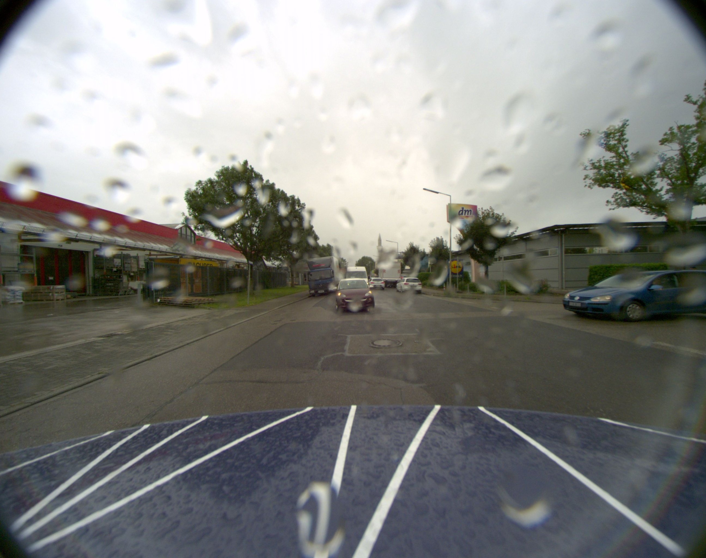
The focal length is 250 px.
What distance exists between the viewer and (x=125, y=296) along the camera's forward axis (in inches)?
958

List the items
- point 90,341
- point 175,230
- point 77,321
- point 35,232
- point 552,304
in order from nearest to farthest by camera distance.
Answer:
point 90,341 → point 77,321 → point 552,304 → point 35,232 → point 175,230

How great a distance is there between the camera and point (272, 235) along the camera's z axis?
21.0 meters

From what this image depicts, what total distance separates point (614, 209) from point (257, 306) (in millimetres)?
21532

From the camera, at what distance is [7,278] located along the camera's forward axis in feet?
60.9

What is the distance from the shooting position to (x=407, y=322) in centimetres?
860

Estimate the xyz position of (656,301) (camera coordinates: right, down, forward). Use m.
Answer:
(8.57, 0.57, 7.05)

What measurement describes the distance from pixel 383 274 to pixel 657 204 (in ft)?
82.3

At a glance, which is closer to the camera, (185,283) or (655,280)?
(655,280)

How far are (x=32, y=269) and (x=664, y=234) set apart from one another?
4876 cm

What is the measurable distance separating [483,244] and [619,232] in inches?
416

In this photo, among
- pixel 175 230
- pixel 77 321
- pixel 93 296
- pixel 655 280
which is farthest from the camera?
pixel 175 230

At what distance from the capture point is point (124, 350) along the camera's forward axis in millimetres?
6225

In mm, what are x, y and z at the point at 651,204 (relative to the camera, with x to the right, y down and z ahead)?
(13755, -3580, 11492)

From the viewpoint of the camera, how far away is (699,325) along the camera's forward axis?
22.5 feet

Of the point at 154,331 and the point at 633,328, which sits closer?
the point at 633,328

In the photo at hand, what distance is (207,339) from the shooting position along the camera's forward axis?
7.29 m

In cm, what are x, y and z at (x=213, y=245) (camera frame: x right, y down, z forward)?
(-2609, -666, 4593)

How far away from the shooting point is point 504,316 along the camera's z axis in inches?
357

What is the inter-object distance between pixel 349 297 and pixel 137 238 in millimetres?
34092

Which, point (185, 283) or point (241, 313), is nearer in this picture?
point (241, 313)

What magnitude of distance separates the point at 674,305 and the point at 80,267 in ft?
141

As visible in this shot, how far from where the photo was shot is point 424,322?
8.43 m
